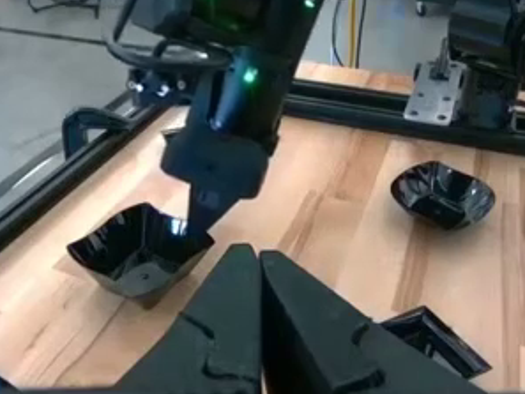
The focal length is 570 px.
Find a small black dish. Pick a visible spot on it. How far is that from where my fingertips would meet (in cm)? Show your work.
Where the fingertips would meet: pixel (264, 273), depth ≈ 11.0 cm
Small black dish: pixel (448, 197), depth ≈ 50.3 cm
Forward = object depth − fingertip depth = 50.3 − 11.0 = 39.3 cm
Right of the fingertips ≈ 19.8 cm
Down from the fingertips ≈ 0.2 cm
Total distance = √(forward² + right² + down²) = √(39.3² + 19.8² + 0.2²) = 44.0 cm
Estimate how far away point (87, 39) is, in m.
3.56
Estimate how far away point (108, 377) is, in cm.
37.8
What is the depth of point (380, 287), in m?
0.44
